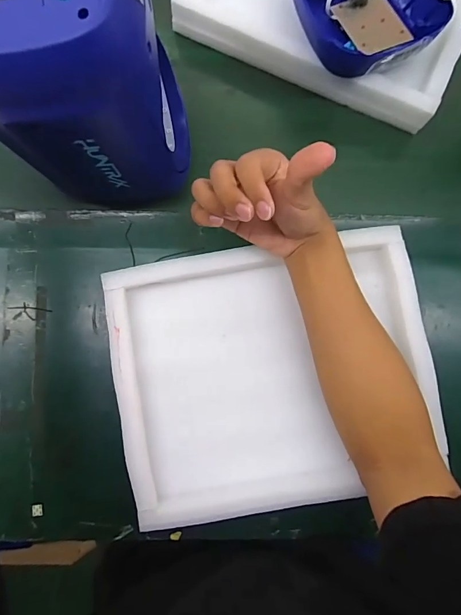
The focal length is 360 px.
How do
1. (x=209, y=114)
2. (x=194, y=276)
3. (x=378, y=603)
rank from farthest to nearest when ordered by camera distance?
(x=209, y=114) → (x=194, y=276) → (x=378, y=603)

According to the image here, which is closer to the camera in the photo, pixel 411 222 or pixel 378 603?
pixel 378 603

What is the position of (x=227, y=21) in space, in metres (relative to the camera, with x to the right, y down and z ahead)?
(-0.004, -0.355, 0.467)

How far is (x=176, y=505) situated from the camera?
39.3 cm

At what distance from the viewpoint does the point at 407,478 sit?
1.098ft

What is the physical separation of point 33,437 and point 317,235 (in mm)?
405

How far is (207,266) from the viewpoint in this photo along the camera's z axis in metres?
0.419

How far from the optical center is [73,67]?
26.3 centimetres

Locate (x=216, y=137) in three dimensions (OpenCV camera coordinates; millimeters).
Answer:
(-23, -271, 592)

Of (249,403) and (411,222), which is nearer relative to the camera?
(249,403)

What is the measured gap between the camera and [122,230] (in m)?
0.459

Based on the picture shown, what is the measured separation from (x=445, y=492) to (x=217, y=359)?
0.252 m

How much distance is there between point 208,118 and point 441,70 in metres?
0.312

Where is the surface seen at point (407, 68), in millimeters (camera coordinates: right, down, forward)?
(228, -308, 493)

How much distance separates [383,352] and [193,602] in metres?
0.291

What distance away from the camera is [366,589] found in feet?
0.977

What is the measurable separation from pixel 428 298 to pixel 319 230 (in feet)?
0.666

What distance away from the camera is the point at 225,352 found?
434mm

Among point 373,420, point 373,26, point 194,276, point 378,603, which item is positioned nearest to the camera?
point 378,603

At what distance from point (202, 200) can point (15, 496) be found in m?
0.402

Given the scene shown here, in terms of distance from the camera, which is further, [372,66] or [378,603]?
[372,66]

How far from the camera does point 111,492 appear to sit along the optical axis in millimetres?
437

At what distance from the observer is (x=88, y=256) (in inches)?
17.77
